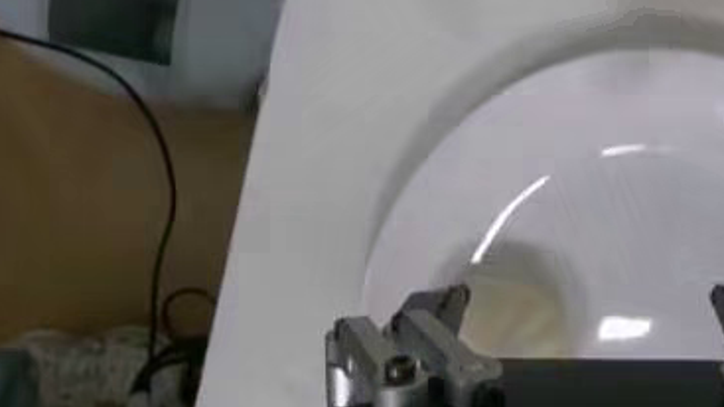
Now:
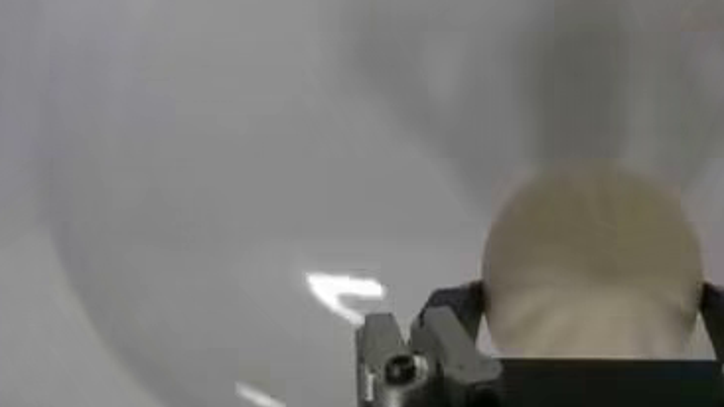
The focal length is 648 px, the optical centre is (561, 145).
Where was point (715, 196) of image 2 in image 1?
out of view
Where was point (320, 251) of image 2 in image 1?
out of view
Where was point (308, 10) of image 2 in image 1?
[565, 236]
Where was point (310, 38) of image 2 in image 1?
[561, 257]
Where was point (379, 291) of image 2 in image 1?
out of view
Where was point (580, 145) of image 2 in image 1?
out of view
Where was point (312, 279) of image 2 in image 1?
out of view
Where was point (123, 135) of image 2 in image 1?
hidden
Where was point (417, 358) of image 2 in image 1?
on the gripper
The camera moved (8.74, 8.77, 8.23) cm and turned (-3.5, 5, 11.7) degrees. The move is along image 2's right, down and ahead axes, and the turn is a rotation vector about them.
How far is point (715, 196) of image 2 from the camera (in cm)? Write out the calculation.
Match in image 1: out of view, so can't triangulate
Estimated depth ≈ 30.4 cm
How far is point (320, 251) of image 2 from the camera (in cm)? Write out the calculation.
Match in image 1: out of view, so can't triangulate
Estimated depth ≈ 28.2 cm
